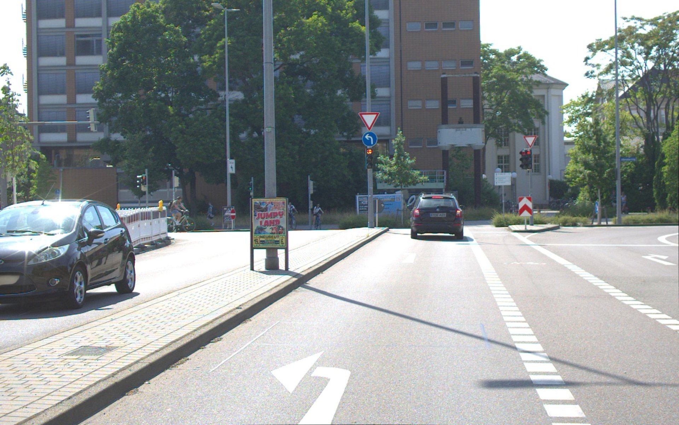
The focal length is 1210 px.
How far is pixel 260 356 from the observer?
11235 mm

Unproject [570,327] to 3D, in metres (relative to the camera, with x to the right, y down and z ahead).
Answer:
(2.67, 1.35, 13.83)

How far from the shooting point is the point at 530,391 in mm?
9374

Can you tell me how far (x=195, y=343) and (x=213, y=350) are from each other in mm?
277

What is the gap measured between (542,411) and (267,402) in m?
1.97

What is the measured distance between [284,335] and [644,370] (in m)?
4.04

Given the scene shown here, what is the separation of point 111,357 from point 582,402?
12.7 feet

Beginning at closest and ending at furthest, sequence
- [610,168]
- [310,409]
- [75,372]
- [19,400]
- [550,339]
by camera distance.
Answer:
[19,400], [310,409], [75,372], [550,339], [610,168]

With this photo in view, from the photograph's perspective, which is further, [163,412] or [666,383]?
[666,383]

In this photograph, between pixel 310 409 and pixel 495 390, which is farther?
pixel 495 390

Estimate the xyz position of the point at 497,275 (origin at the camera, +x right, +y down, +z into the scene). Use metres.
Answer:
(2.94, 1.24, 22.32)

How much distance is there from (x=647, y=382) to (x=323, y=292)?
892cm

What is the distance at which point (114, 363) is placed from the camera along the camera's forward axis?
9.82 metres

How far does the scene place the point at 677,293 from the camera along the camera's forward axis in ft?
61.2

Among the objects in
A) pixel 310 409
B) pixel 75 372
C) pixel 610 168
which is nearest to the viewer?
pixel 310 409

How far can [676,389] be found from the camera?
949 cm

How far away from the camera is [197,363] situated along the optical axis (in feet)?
35.1

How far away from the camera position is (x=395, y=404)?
28.5 feet

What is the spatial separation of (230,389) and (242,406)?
0.71 meters

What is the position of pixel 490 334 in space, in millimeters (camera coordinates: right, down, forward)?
(1659, 1356, 13110)

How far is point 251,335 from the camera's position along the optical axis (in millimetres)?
12931

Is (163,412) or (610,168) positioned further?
(610,168)

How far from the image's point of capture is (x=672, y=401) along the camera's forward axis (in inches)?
349
